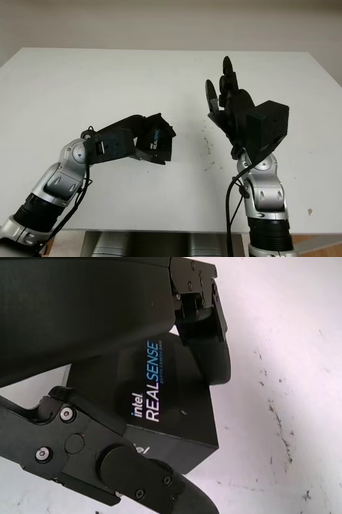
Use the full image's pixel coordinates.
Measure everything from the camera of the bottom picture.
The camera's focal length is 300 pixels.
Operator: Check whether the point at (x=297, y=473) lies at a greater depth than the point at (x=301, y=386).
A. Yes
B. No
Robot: B
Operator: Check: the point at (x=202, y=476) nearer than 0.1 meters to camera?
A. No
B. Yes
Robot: A
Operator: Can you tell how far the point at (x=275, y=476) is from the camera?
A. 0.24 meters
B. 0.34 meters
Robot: A
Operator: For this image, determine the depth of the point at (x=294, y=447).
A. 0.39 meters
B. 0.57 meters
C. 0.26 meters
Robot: C
